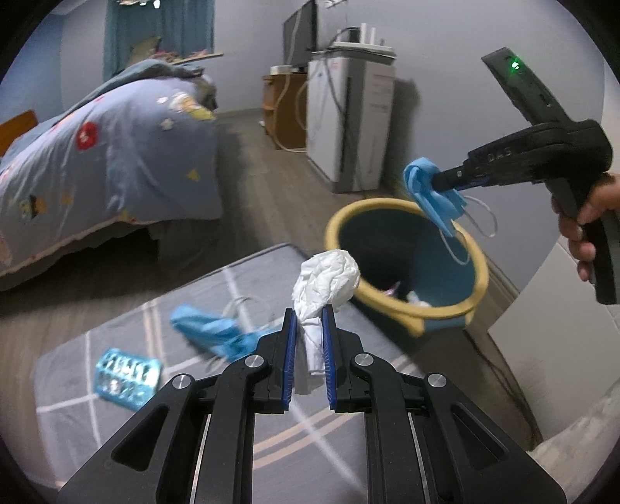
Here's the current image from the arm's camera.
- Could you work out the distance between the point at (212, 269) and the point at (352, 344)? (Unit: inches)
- approx. 24.6 inches
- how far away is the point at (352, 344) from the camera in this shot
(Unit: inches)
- approx. 3.6 inches
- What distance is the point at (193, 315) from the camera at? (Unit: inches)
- approx. 8.9 inches
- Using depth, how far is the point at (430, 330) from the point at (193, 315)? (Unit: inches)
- approx. 10.2 inches
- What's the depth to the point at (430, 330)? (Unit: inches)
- approx. 9.2 inches
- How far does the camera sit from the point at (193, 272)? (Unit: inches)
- approx. 24.7 inches
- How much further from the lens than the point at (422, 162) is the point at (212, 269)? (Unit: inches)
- approx. 17.2 inches
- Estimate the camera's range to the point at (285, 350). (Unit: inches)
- approx. 3.3 inches
